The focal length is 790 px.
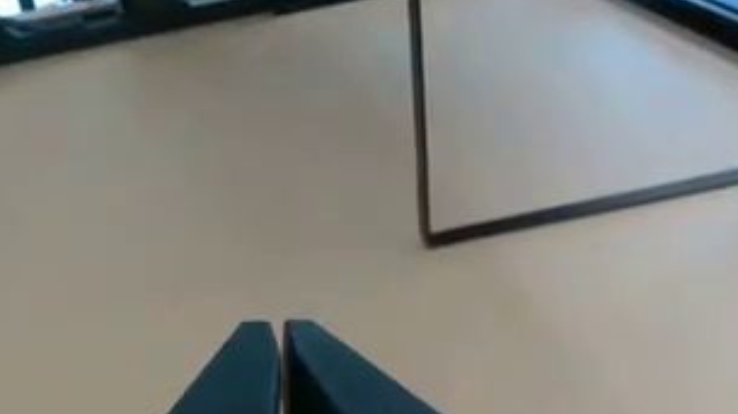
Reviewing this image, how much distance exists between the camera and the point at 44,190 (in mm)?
471

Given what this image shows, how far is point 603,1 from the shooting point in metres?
0.654

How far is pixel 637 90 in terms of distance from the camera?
1.687ft

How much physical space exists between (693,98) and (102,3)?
0.542 m

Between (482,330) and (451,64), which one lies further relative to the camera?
(451,64)

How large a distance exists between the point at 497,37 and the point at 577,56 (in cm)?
6.9

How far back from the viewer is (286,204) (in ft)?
1.427

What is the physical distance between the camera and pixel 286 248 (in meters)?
0.399

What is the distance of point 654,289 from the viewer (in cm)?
35.6

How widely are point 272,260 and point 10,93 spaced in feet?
1.207

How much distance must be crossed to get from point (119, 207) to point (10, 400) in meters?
0.158

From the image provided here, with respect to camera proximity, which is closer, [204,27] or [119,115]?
[119,115]

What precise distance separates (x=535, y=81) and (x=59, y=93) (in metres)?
0.366

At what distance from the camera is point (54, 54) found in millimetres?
700

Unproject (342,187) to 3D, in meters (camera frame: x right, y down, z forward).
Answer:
(-0.017, -0.011, 0.446)

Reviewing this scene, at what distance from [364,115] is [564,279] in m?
0.206

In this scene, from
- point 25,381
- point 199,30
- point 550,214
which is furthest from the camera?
point 199,30

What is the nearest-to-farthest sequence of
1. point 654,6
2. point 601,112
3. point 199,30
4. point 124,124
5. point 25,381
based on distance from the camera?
point 25,381
point 601,112
point 124,124
point 654,6
point 199,30

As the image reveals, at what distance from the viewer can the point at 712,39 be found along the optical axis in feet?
1.872

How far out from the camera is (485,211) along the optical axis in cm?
41.3

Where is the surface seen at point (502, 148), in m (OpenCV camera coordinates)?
(0.072, -0.032, 0.467)

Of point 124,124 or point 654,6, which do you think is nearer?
point 124,124

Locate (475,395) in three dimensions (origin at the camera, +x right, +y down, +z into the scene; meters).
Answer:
(0.039, 0.071, 0.307)
